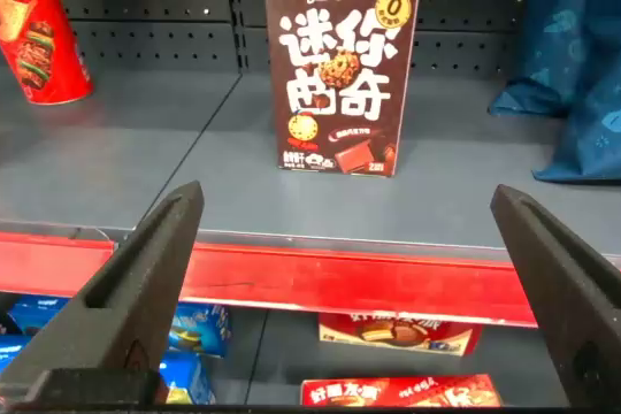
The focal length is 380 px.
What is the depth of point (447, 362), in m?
0.63
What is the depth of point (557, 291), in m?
0.09
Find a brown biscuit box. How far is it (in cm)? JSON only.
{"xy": [339, 39], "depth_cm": 23.8}
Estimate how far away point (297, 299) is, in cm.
24.7
